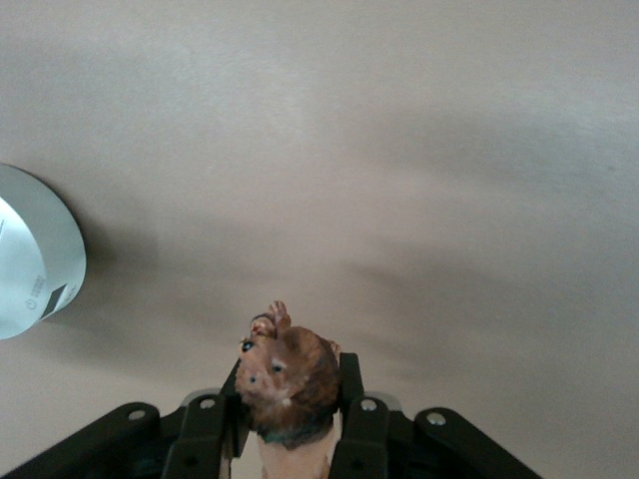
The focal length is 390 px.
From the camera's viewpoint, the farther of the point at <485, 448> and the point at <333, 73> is the point at <333, 73>.
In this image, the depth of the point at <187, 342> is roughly 29.0 cm.
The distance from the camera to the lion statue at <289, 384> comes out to 11.1 cm.
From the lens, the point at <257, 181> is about 24.5 cm away.
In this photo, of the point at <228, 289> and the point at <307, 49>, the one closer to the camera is the point at <307, 49>.
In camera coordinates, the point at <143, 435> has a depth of 10.5 cm.
